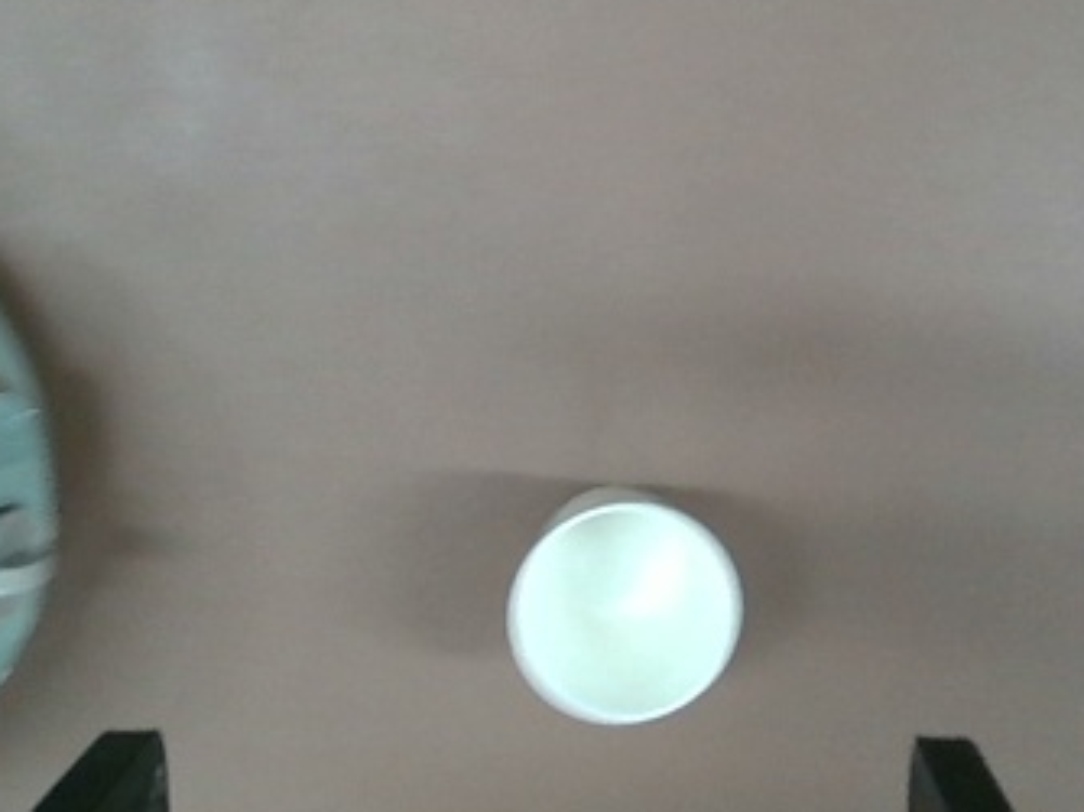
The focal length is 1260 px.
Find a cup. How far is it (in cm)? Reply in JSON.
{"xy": [624, 609], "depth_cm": 44.6}
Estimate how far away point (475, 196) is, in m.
0.50
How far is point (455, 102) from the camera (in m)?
0.50
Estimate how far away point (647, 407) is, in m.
0.51
